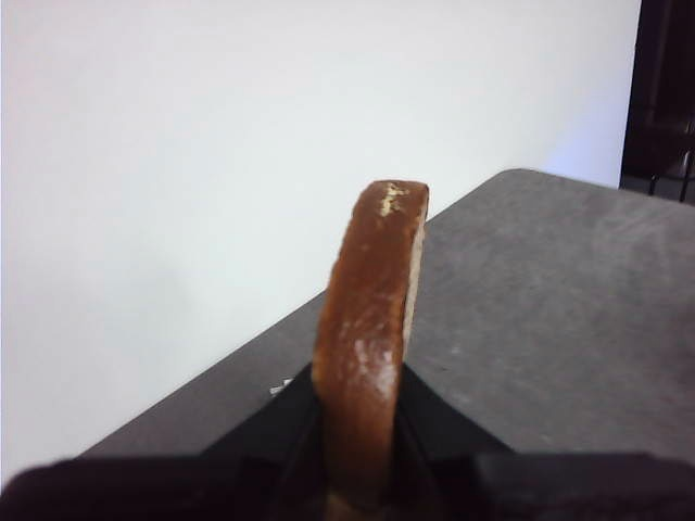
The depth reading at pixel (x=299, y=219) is 32 inches.
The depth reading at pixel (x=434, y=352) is 29 inches.
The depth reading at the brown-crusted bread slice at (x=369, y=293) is 4 inches.
